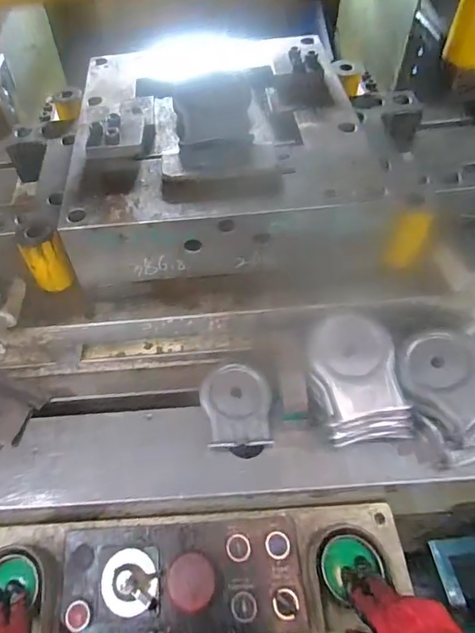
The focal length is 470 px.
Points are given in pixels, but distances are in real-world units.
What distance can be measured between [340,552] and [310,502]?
7.6 centimetres

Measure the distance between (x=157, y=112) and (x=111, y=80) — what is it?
11.1 centimetres

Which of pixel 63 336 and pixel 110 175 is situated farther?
pixel 63 336

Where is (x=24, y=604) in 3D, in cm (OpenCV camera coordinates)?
(-25.2, 32.9, 56.8)

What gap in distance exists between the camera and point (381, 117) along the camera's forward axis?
0.710 meters

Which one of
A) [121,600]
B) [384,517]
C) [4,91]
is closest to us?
[4,91]

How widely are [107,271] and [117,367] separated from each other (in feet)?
0.578

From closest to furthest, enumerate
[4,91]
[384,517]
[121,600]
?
1. [4,91]
2. [121,600]
3. [384,517]

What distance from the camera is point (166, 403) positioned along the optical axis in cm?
66.9

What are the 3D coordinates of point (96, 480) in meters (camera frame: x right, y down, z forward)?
(-0.191, 0.211, 0.631)

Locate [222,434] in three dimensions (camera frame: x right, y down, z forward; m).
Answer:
(-0.025, 0.146, 0.627)

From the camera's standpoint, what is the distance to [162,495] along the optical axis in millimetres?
645

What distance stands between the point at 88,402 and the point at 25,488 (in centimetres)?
13.1

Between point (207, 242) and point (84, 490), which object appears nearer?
point (207, 242)

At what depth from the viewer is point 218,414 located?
645 mm

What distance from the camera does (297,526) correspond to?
0.661m

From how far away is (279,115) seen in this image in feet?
1.980

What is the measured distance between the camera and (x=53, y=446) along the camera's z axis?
0.630 meters

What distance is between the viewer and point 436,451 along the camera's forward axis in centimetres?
62.8

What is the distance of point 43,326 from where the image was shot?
58.8cm

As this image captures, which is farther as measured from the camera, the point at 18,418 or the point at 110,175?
the point at 18,418

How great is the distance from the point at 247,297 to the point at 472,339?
27.6 centimetres

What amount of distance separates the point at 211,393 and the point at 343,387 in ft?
0.587
